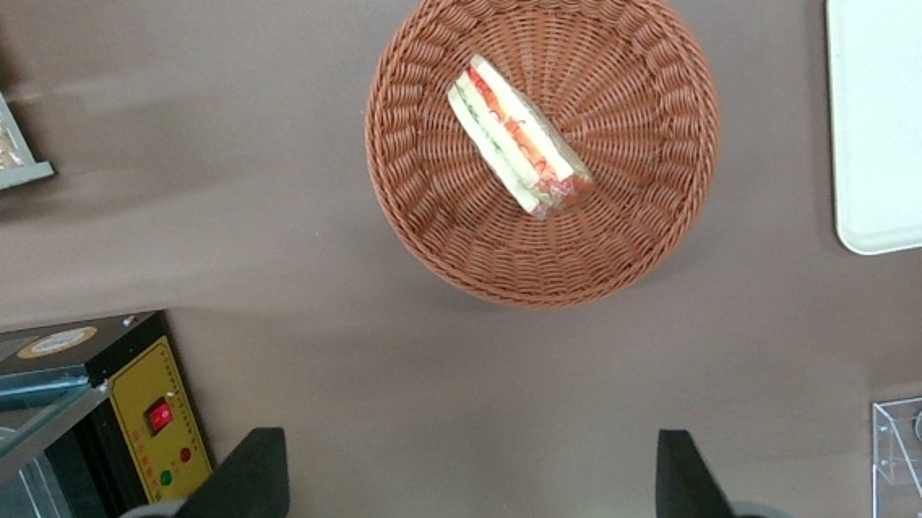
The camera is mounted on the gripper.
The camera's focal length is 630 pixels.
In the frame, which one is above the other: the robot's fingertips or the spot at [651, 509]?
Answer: the robot's fingertips
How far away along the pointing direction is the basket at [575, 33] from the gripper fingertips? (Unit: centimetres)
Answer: approx. 40.5 cm
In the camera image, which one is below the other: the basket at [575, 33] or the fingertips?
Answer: the fingertips
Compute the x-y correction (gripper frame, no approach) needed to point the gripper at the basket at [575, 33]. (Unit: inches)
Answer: right: 2.3 in; up: 6.4 in
